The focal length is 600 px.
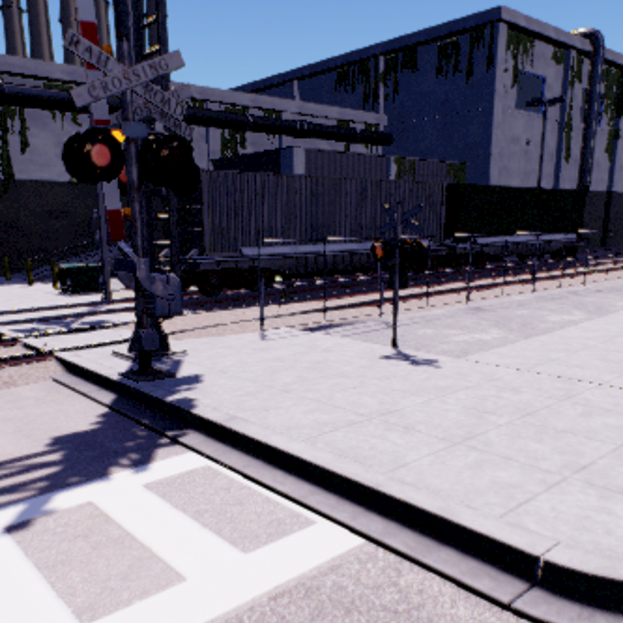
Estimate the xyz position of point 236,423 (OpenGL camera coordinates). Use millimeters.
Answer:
(-944, -1421, -7320)

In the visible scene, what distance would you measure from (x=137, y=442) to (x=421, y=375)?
186 inches

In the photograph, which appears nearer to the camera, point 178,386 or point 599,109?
point 178,386

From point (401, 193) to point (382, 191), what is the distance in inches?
44.9

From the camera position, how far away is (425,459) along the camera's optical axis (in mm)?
6248

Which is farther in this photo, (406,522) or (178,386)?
(178,386)

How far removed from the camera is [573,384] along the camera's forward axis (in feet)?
30.4

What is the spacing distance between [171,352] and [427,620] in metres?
8.12

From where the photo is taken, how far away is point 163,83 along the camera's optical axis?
10799mm

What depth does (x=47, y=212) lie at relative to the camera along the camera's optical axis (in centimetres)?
3272

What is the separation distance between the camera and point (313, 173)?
34525mm

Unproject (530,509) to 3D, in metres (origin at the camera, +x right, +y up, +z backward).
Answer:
(1.88, -1.73, -5.12)

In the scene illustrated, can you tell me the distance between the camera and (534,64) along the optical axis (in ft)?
150

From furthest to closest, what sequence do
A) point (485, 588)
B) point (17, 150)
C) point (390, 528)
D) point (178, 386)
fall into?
point (17, 150) > point (178, 386) > point (390, 528) > point (485, 588)

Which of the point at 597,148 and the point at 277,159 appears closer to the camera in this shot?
the point at 277,159

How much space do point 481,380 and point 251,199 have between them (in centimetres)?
1246

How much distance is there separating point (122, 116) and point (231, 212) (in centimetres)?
1036

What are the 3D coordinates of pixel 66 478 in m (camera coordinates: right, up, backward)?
(-2.72, -1.86, -6.35)

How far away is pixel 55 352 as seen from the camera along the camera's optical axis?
11.6 meters

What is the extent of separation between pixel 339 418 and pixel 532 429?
2325 millimetres

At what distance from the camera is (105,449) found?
720 centimetres

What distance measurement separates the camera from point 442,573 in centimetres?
450

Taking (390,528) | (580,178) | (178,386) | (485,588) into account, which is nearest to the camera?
(485,588)
